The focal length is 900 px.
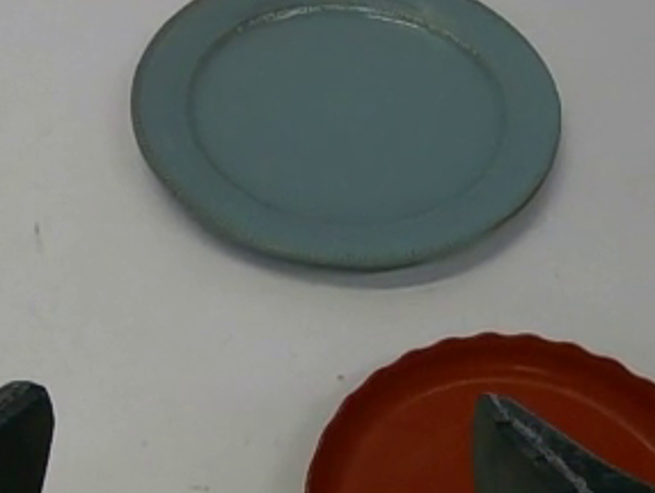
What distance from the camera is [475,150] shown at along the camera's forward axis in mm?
462

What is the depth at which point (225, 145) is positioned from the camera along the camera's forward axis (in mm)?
455

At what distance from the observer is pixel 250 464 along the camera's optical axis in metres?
0.356

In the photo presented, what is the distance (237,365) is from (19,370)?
9.3cm

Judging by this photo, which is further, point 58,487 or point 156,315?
point 156,315

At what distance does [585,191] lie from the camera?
1.517 feet

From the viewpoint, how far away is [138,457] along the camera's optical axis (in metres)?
0.355

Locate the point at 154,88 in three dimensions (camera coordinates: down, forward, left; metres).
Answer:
(-0.081, 0.466, 0.089)

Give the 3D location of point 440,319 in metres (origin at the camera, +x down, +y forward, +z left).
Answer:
(0.034, 0.407, -0.051)

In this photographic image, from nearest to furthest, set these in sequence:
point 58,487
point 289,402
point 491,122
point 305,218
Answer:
point 58,487 → point 289,402 → point 305,218 → point 491,122

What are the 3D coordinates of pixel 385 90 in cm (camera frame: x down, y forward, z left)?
(-8.2, 48.8, -3.0)

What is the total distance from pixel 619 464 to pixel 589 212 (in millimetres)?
139

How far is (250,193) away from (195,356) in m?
0.090

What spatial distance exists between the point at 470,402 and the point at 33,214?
0.734ft

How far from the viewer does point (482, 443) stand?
5.52 inches

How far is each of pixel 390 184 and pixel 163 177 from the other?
0.360 ft

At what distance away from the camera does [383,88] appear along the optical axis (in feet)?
1.606

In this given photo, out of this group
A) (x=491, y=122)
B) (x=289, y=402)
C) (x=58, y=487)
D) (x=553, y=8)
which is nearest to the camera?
(x=58, y=487)

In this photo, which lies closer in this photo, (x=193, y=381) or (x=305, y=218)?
(x=193, y=381)

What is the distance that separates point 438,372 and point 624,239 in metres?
0.129

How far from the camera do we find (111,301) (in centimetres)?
40.1

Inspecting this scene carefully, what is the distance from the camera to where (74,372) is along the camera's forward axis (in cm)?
37.7

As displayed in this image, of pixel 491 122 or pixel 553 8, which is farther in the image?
pixel 553 8
